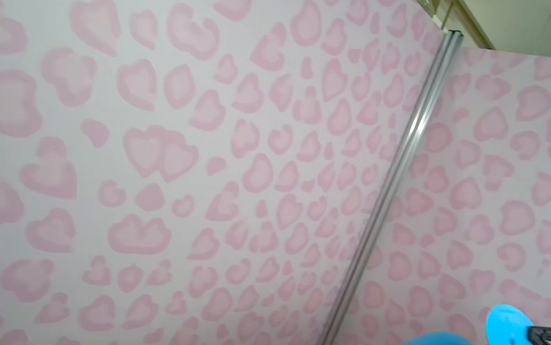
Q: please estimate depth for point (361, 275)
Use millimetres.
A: It's 985 millimetres away.
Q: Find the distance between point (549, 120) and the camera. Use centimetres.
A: That's 76.6 centimetres.
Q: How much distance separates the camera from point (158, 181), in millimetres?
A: Maybe 601 millimetres.
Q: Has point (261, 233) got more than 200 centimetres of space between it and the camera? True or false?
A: false
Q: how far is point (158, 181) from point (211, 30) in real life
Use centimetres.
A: Straight line: 22.9 centimetres.
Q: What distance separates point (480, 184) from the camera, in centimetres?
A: Close to 83.1 centimetres.
